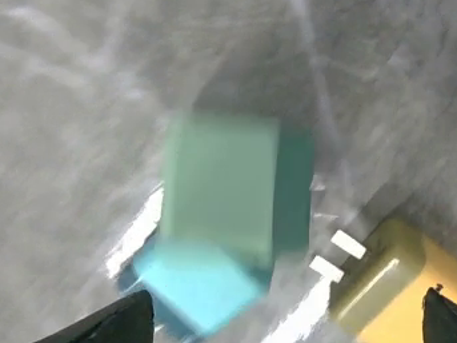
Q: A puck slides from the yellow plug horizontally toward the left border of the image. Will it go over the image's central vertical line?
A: Yes
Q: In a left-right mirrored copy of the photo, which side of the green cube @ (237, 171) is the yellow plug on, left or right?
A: Left
